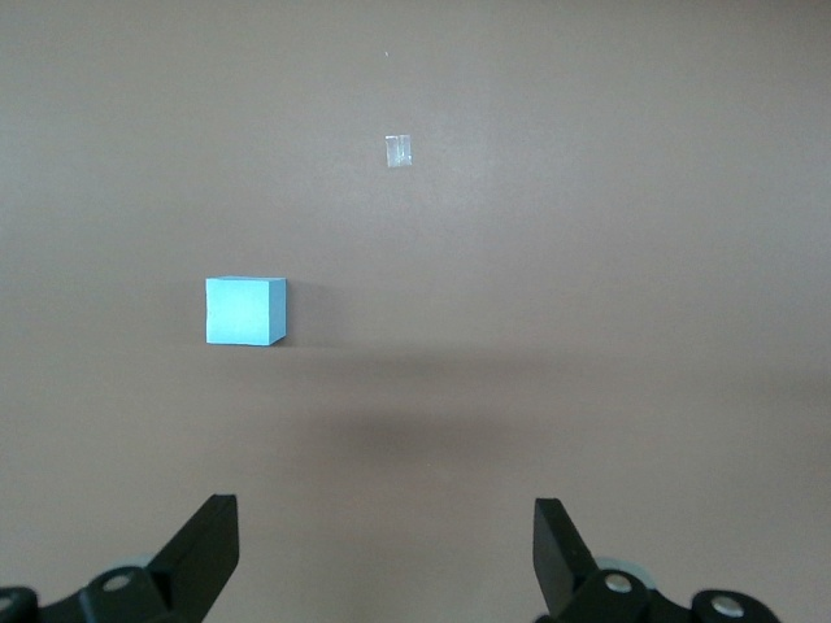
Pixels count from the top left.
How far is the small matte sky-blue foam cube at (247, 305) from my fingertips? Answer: 35 cm
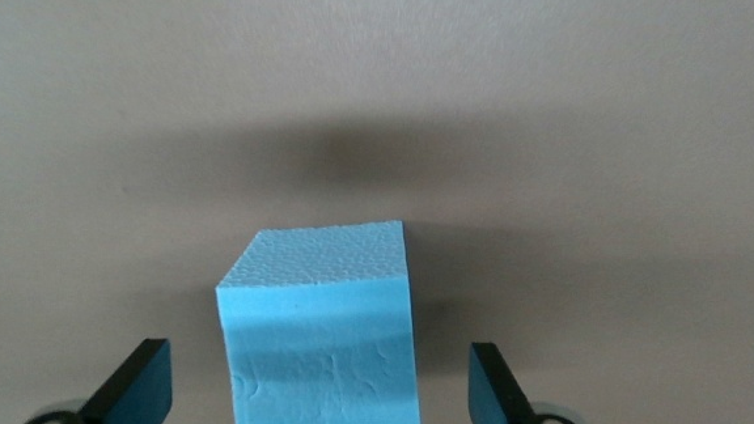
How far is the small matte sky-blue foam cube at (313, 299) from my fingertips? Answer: 3 cm
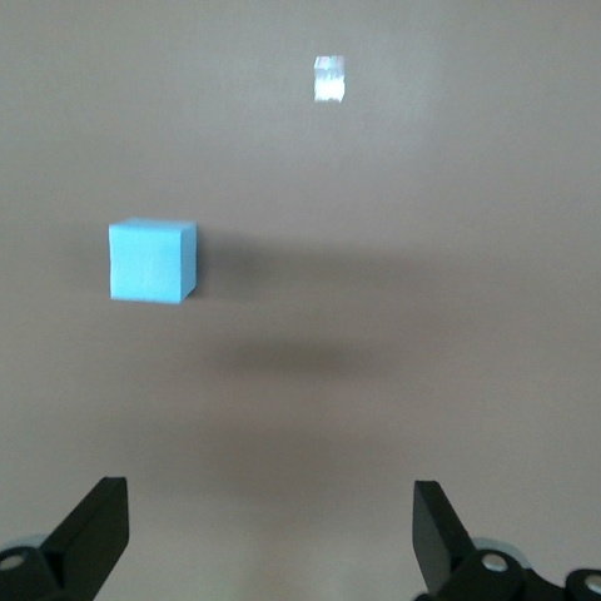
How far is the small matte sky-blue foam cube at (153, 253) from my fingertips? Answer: 29 cm
